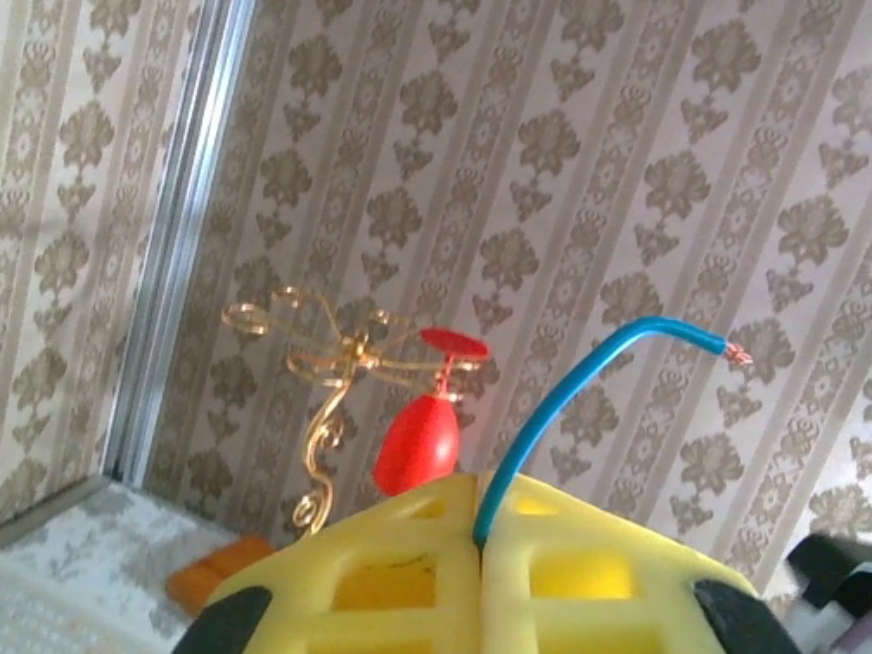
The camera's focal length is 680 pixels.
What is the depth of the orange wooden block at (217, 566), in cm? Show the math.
Real size ≈ 11.5 cm
Edge pixels: (177, 601), (256, 535)
Size in the image = √((256 - 177)² + (601 - 535)²) = 103 px
Distance from the camera = focal length · real size / size in the image = 680 · 11.5 / 103 = 75.9 cm
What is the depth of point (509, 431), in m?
0.776
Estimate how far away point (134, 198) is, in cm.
75.7
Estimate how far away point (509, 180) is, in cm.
73.8
